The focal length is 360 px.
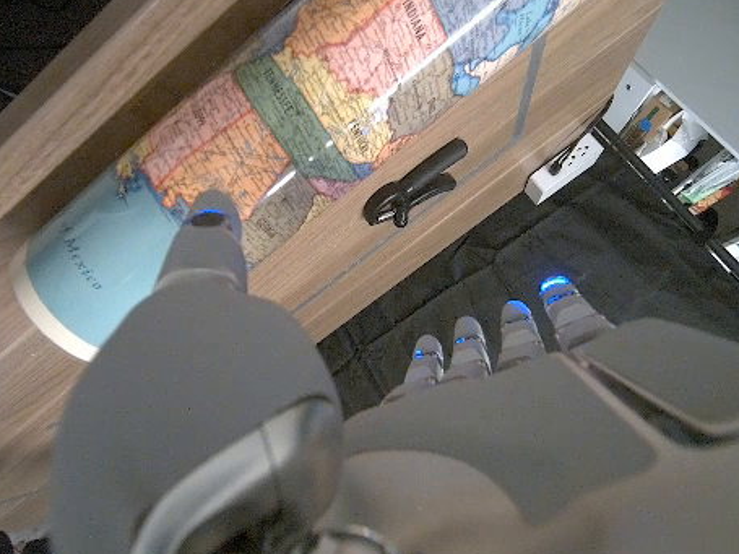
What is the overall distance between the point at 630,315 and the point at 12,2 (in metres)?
1.54

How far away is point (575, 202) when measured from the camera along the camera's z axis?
0.89 meters

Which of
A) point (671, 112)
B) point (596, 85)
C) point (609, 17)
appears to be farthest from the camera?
point (671, 112)

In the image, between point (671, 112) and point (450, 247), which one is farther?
point (671, 112)

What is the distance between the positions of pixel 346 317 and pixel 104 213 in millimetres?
680

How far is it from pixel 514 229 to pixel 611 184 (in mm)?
229

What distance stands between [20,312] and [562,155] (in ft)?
2.84

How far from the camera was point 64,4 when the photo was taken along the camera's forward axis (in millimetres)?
834

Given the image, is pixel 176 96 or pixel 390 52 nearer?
pixel 390 52

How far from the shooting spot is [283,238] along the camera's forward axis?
244mm

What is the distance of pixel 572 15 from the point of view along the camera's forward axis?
0.42m

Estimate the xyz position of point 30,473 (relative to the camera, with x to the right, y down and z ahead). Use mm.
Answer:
(-557, 296, 551)

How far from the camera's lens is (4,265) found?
0.824ft

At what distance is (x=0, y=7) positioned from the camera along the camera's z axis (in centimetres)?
78.6

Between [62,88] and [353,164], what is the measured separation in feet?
0.55

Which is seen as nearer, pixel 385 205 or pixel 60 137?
pixel 60 137

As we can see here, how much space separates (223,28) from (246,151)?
3.14 inches

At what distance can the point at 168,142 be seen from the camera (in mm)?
202

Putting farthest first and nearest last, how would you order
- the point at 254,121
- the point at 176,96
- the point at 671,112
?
the point at 671,112, the point at 176,96, the point at 254,121

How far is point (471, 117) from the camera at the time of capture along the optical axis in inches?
18.53

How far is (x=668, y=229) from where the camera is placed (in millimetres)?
840

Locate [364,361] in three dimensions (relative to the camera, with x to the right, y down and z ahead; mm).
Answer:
(-16, 209, 960)

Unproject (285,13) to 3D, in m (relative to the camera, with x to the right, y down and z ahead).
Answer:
(-0.048, -0.135, 0.204)
